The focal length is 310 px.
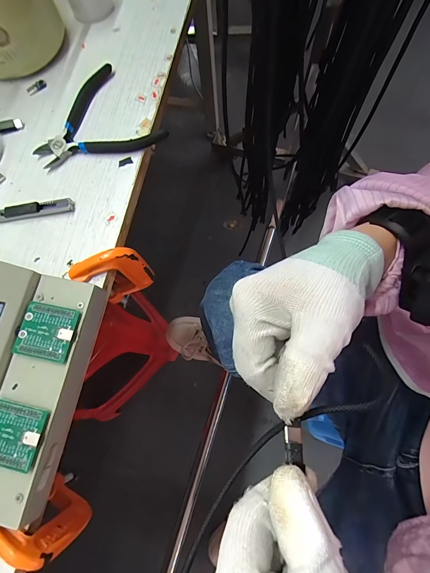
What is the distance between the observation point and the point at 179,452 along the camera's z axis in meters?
0.962

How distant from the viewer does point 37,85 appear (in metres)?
0.330

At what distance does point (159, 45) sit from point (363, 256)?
0.322 metres

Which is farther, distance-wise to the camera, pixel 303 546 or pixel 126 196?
pixel 126 196

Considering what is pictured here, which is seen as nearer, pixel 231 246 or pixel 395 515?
pixel 395 515

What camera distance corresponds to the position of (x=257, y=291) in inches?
6.54

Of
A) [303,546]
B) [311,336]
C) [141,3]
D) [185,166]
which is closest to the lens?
[303,546]

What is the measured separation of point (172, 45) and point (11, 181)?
22.3 cm

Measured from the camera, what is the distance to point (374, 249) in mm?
182

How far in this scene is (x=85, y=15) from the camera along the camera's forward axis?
346 mm

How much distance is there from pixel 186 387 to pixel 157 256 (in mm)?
447

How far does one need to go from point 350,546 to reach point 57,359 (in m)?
0.428

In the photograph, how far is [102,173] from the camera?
297mm

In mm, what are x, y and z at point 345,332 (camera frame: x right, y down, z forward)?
(64, 23, 151)

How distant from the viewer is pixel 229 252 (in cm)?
115.5

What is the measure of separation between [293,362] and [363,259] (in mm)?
77

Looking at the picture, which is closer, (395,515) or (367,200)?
(367,200)

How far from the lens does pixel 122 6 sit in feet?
1.161

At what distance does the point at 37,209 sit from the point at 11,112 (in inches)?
5.08

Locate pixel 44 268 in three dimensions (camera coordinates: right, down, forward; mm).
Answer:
(-151, -16, 274)

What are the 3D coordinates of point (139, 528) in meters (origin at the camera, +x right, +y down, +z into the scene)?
(-0.202, 0.651, 0.833)

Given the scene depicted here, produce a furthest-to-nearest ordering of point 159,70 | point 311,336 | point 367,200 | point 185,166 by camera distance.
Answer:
1. point 185,166
2. point 159,70
3. point 367,200
4. point 311,336

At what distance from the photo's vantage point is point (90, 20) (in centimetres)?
35.0
